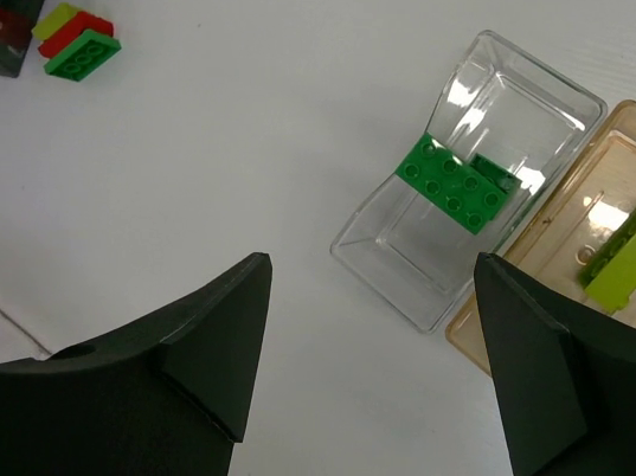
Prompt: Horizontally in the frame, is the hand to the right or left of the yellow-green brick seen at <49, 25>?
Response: right

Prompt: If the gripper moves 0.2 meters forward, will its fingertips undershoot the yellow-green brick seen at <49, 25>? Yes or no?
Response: yes

